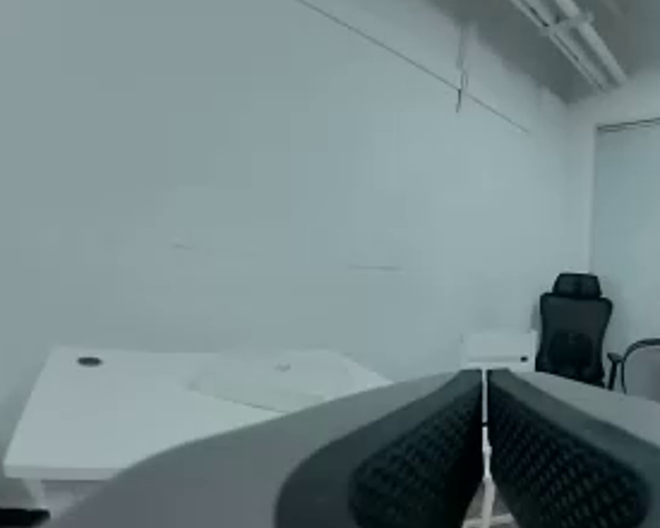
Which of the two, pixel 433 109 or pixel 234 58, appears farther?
pixel 433 109

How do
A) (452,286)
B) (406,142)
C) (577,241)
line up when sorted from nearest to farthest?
(406,142) → (452,286) → (577,241)

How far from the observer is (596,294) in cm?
204.5

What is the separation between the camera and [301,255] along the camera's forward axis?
1578mm

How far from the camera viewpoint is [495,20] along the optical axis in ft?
6.488

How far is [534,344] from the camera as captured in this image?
1.475 m

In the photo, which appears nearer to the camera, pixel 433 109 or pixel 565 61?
pixel 433 109

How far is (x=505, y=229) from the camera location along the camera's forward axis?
2.184 meters

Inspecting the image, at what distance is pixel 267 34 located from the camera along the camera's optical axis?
137.5 centimetres

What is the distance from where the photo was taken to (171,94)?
127.2 cm

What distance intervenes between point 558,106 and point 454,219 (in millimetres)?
1615

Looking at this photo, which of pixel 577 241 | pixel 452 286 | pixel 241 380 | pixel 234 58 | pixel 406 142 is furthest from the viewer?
pixel 577 241

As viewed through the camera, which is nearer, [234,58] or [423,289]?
[234,58]

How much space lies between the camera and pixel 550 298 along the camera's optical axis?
88.72 inches

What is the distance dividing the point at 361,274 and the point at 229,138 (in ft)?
2.649

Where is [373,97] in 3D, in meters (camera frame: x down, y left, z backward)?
(-0.788, -0.167, -1.633)

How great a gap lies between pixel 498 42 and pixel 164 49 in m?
2.050

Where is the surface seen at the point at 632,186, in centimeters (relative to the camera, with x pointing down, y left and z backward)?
(-51.7, -217.3, -198.2)

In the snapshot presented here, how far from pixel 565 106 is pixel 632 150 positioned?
2.486ft

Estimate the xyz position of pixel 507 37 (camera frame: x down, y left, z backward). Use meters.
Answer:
(-1.638, -1.168, -2.051)

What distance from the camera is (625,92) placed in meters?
1.975

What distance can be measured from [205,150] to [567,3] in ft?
6.741

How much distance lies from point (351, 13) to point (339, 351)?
1.576 metres
